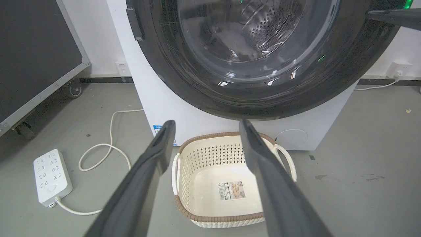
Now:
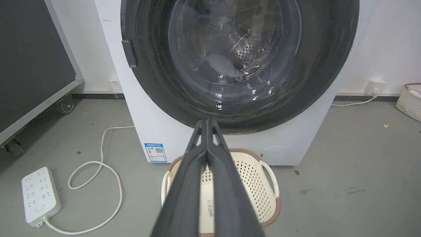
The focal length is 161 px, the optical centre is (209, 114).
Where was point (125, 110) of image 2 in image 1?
[134, 93]
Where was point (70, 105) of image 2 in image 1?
[79, 89]
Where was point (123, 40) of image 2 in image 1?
[128, 8]
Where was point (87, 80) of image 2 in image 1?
[94, 64]
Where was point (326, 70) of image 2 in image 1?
[358, 41]
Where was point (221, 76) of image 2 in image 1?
[233, 53]
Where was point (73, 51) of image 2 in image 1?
[78, 32]
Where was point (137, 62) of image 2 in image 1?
[144, 33]
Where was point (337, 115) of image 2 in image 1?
[356, 99]
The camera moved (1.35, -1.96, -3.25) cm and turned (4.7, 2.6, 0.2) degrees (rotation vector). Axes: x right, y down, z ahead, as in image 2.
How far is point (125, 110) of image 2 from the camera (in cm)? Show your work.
In image 1: (134, 93)
Lens distortion: small
Corrected for the turn = (134, 93) rotated by (-4.7, -2.6, -0.2) degrees = (125, 106)
Shift in y = 106 − 110 = -4 px, too small to triangulate
Depth by eye ≈ 102.0 cm
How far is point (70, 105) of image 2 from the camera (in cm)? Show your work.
In image 1: (79, 89)
Lens distortion: too large to triangulate
Depth by eye ≈ 102.2 cm
